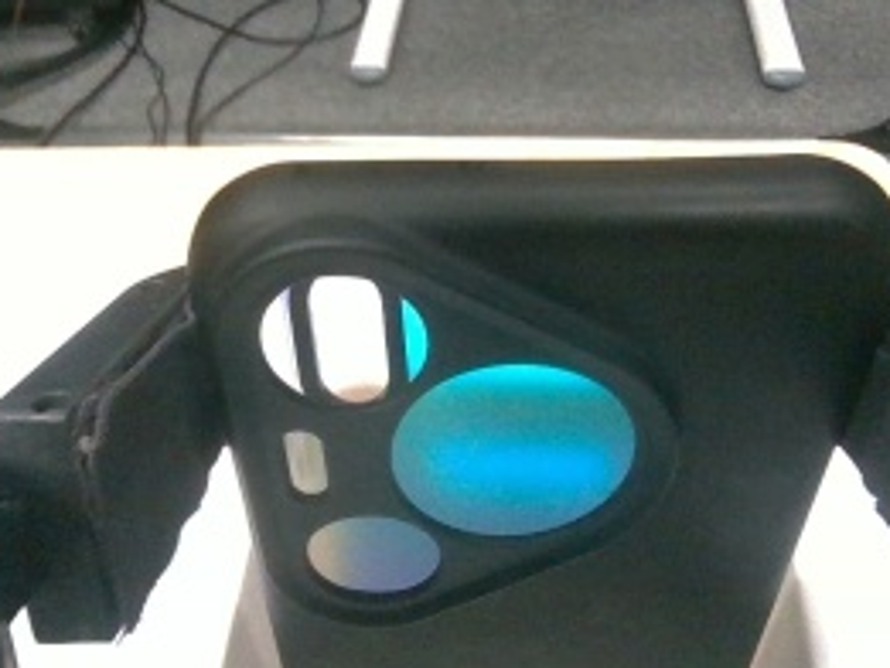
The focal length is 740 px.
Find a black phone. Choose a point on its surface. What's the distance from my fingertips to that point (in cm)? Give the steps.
Where the fingertips would meet: pixel (510, 307), depth ≈ 11.2 cm
Black phone: pixel (533, 437), depth ≈ 8.6 cm
Ahead = object depth - fingertip depth = 8.6 - 11.2 = -2.6 cm
Right of the fingertips ≈ 0.1 cm
Down from the fingertips ≈ 1.4 cm
Total distance = √(ahead² + right² + down²) = √((-2.6)² + 0.1² + 1.4²) = 3.0 cm
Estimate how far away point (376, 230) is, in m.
0.076
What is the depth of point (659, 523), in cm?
9.2
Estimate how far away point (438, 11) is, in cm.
153.2
